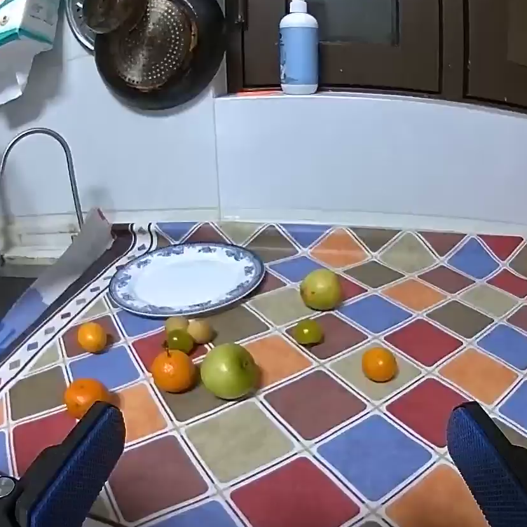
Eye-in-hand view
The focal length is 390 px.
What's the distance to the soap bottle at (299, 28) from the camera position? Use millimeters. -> About 498 mm
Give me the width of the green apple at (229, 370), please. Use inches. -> About 2.0 in
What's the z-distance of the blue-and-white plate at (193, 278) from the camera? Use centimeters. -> About 55.0 cm
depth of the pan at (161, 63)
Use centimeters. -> About 49.9 cm
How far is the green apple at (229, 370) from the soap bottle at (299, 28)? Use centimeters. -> About 49.5 cm
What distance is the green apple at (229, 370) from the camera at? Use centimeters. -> About 32.2 cm
